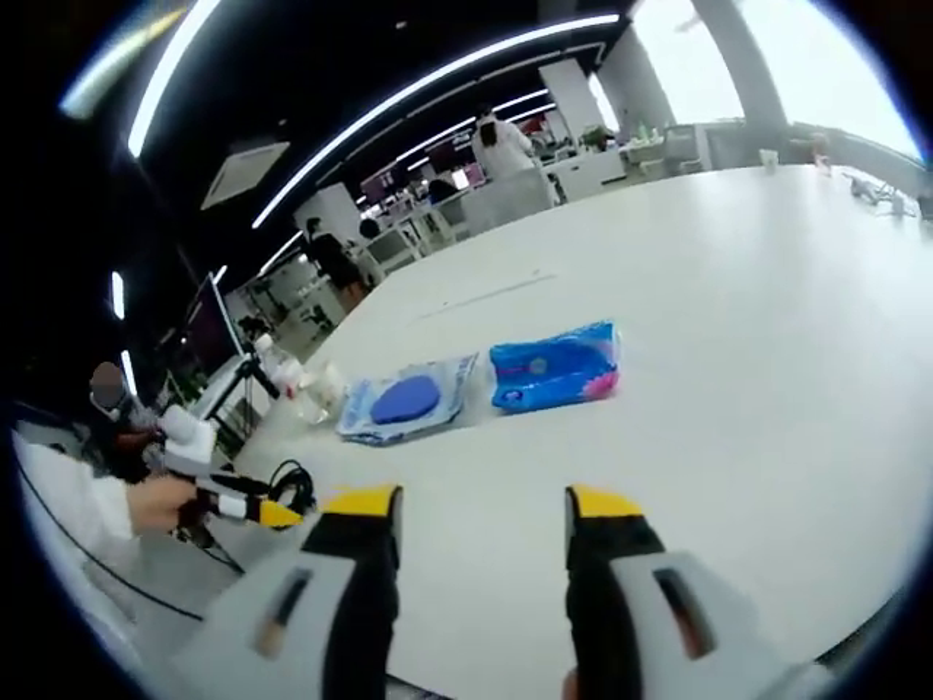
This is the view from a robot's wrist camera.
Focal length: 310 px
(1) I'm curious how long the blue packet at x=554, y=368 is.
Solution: 13 centimeters
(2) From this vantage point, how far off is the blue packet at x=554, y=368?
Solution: 31 centimeters
